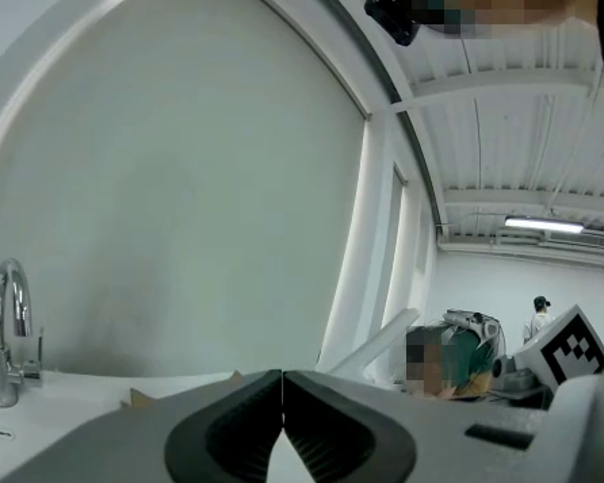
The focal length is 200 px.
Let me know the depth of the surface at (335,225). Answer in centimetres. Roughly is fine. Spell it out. One hundred nineteen centimetres
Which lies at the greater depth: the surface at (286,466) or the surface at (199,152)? The surface at (199,152)
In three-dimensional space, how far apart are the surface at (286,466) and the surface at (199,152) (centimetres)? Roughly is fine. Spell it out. Eighty-six centimetres
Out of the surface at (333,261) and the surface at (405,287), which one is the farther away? The surface at (405,287)
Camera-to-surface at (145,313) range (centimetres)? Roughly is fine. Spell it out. Forty-eight centimetres
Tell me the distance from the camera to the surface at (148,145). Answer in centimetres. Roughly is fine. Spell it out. Forty-nine centimetres
